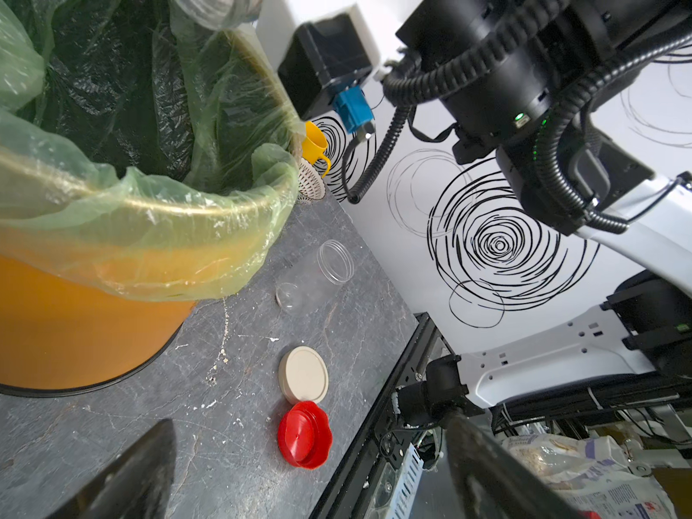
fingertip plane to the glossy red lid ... 19.2 cm
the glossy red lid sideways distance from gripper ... 1.0 cm left
